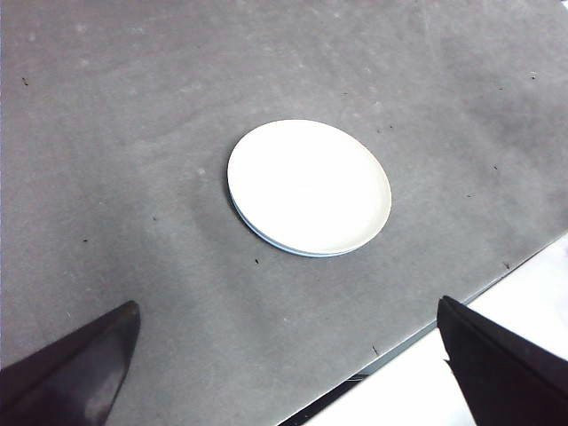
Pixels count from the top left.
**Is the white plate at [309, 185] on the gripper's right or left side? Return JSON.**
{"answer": "right"}

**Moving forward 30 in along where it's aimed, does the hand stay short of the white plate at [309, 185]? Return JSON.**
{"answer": false}

